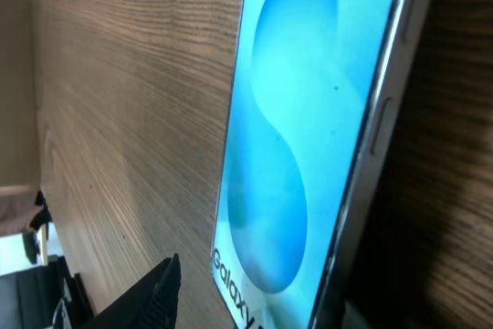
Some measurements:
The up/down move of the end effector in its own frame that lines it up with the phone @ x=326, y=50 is 0.066 m up.
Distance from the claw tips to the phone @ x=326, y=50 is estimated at 0.069 m.
